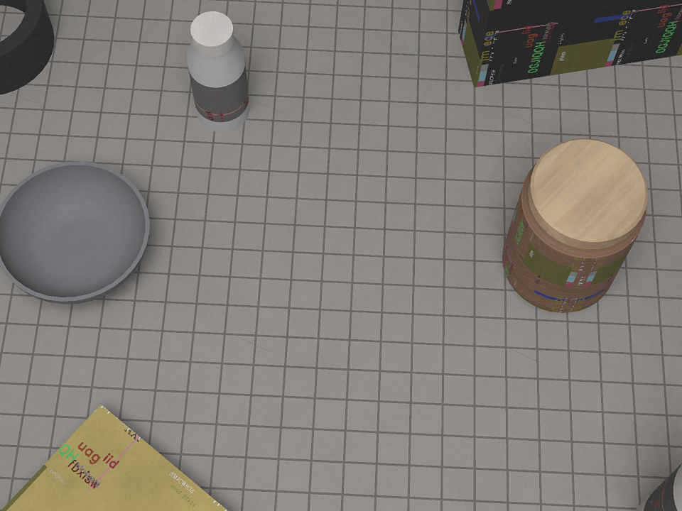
(1) For this image, determine the depth of the spot at pixel x=174, y=344.
Solution: About 34.4 in.
(2) For this image, determine the depth of the spot at pixel x=544, y=9.
Solution: About 34.9 in.
(3) For this image, determine the depth of the bottle at x=217, y=73.
Solution: About 34.5 in.
(4) For this image, determine the depth of the jar at x=574, y=224.
Solution: About 30.8 in.
(5) For this image, determine the depth of the spot at pixel x=13, y=202.
Solution: About 34.9 in.
